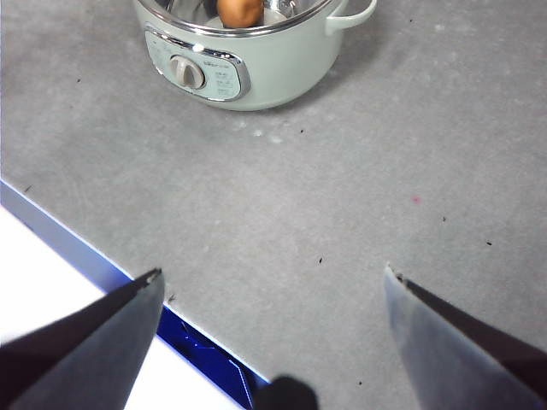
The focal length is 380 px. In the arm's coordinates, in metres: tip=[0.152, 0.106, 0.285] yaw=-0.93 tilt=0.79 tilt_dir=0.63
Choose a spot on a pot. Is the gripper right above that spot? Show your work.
Pot: at (259, 67)
Where the gripper would land: (272, 341)
Gap right in the picture ~ -0.019 m
Gap up in the picture ~ 0.261 m
Picture right, in the arm's axes = (cos(yaw), sin(yaw)) = (cos(-0.93), sin(-0.93)) = (0.598, -0.802)
Picture up, in the arm's axes = (-sin(yaw), cos(yaw)) = (0.802, 0.598)
Move = gap right * picture right + gap up * picture up = -0.019 * (0.598, -0.802) + 0.261 * (0.802, 0.598) = (0.198, 0.171) m
New position = tip + move = (0.152, 0.106) + (0.198, 0.171) = (0.350, 0.277) m
Distance to move = sqrt(0.198**2 + 0.171**2) = 0.262 m
Lined up (within 0.02 m)? 0.262 >= 0.02, so no
